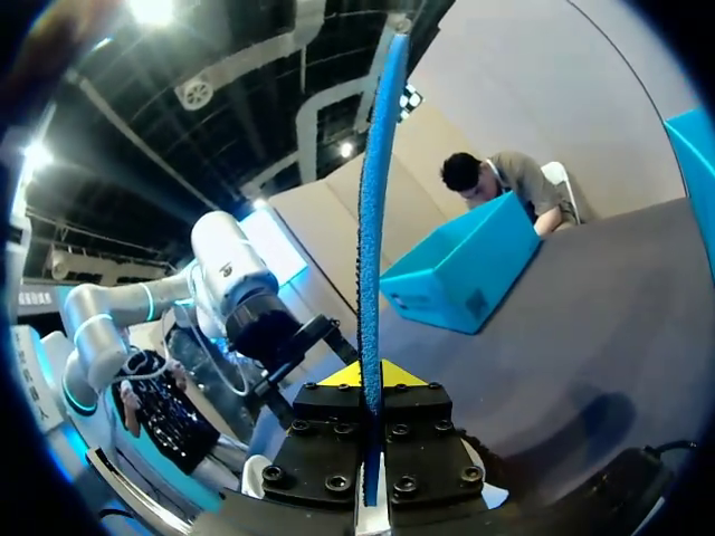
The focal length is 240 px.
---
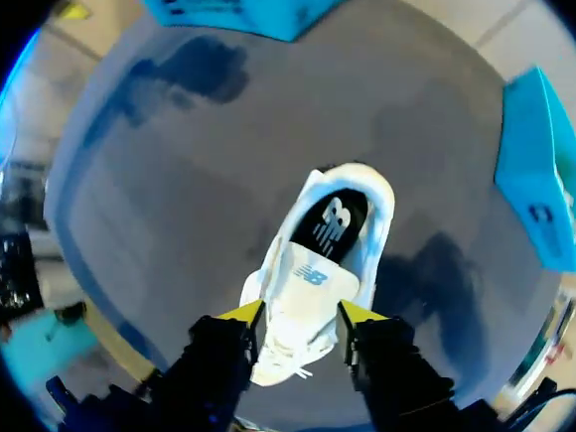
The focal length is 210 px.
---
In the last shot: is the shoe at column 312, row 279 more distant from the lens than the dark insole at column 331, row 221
no

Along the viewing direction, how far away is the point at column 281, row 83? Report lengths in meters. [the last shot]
around 0.25 metres

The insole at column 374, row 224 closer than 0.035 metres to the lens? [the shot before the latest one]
no

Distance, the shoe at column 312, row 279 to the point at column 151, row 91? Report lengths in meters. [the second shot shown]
around 0.40 metres

